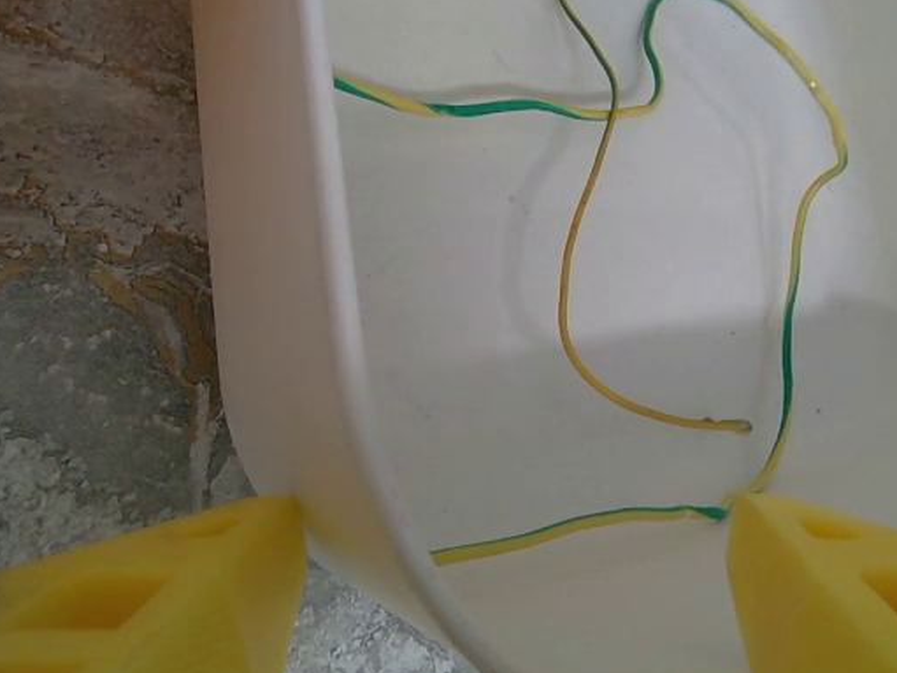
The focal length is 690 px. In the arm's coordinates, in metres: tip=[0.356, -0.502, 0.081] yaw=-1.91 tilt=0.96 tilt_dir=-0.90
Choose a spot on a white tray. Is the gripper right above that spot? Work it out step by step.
White tray: pixel (269, 292)
Spot straight below the gripper: (342, 525)
Error right in the picture ~ -0.034 m
Error up in the picture ~ 0.030 m
Picture right, in the arm's axes = (cos(yaw), sin(yaw)) = (cos(-1.91), sin(-1.91)) = (-0.333, -0.943)
Picture up, in the arm's axes = (-sin(yaw), cos(yaw)) = (0.943, -0.333)
Move = error right * picture right + error up * picture up = -0.034 * (-0.333, -0.943) + 0.030 * (0.943, -0.333) = (0.040, 0.022) m
Goal = tip + move = (0.356, -0.502) + (0.040, 0.022) = (0.396, -0.480) m
Length of the move = sqrt(0.040**2 + 0.022**2) = 0.046 m
Lined up (within 0.02 m)? 0.046 >= 0.02, so no
